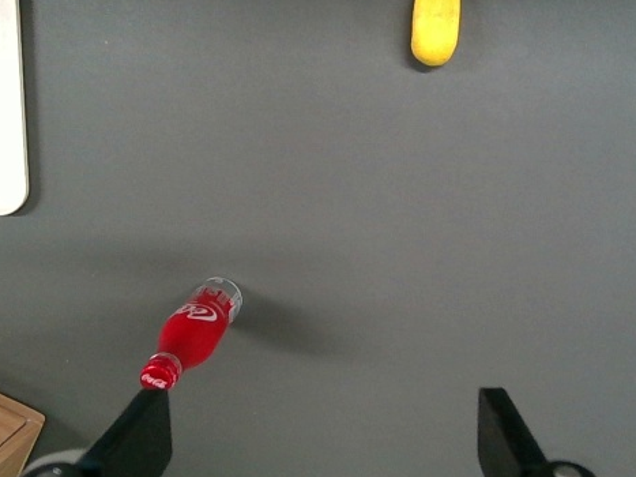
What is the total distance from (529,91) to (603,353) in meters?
0.318

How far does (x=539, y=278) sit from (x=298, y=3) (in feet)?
1.309

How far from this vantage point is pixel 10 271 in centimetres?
62.4

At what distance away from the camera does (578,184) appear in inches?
21.84

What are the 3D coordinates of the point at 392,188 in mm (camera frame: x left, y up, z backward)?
(-82, 55, -570)

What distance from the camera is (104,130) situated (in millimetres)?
577

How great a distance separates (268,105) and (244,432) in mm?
392

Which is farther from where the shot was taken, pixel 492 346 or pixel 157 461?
pixel 492 346

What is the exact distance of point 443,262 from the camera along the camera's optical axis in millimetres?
586

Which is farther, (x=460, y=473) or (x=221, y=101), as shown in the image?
(x=460, y=473)

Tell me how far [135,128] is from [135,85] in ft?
0.151

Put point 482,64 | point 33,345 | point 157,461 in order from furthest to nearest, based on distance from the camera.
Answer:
point 33,345, point 482,64, point 157,461

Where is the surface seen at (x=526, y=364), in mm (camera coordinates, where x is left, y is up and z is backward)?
(-246, -149, -609)

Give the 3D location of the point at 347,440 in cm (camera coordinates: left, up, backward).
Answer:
(-3.7, -24.7, -64.7)

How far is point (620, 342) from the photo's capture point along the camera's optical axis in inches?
23.41

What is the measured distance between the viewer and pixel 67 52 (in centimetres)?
56.0

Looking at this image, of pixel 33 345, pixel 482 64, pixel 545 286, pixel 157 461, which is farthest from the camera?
pixel 33 345

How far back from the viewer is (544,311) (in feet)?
1.941

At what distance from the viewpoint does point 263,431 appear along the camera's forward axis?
25.66 inches

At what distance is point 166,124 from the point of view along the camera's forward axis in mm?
571

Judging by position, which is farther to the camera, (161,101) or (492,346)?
(492,346)

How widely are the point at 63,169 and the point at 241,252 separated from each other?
0.216 metres

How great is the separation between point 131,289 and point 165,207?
10.6 cm
